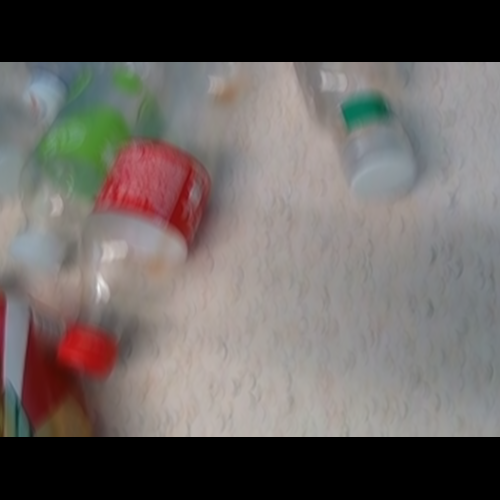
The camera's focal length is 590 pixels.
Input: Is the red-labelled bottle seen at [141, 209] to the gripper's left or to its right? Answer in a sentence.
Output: The lateral correction needed for the red-labelled bottle seen at [141, 209] is to the left.
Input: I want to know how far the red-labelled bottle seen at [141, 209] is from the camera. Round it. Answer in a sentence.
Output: The camera is separated from the red-labelled bottle seen at [141, 209] by 32 centimeters.
